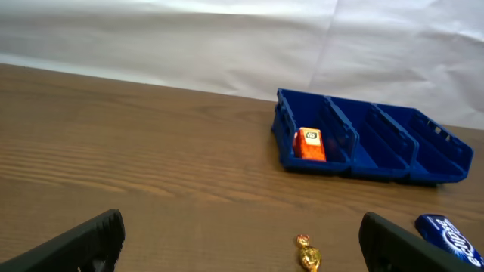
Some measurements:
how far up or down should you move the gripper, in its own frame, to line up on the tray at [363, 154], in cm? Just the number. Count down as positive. 16.6
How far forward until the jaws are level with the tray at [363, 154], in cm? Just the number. 34.8
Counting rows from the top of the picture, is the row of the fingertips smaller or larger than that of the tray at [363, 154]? Larger.
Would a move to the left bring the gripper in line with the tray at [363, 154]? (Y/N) N.
